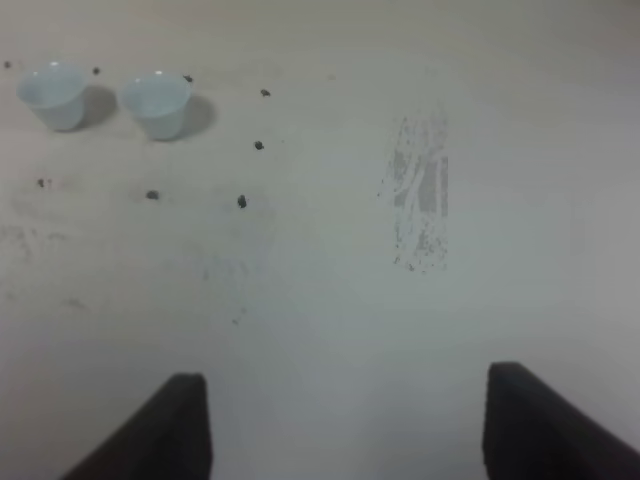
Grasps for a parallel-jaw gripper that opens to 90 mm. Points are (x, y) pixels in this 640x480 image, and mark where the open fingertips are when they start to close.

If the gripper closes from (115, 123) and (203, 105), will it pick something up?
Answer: Yes

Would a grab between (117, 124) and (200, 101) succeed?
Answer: Yes

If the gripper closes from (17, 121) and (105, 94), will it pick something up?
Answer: Yes

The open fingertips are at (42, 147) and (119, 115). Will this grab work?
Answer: No

